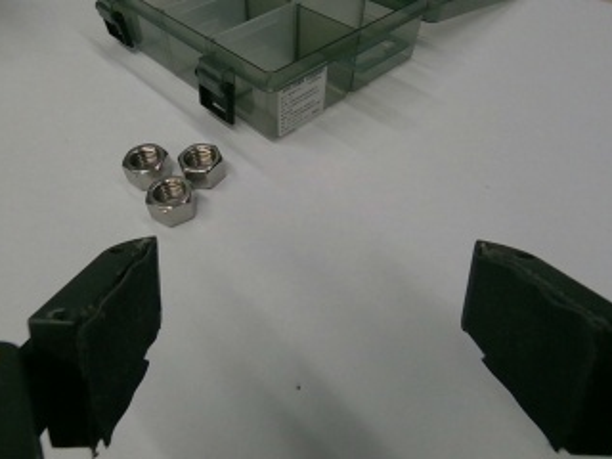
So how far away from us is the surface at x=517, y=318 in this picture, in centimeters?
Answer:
The surface at x=517, y=318 sits about 8.4 centimeters away.
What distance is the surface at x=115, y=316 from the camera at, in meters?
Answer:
That's 0.071 meters.
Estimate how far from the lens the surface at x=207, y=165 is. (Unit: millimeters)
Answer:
Approximately 214 millimeters.
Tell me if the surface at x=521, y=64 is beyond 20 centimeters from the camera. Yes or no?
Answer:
yes
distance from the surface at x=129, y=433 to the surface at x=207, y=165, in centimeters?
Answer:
Roughly 13.0 centimeters in a straight line.
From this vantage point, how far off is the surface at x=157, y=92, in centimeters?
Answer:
25.6 centimeters from the camera.
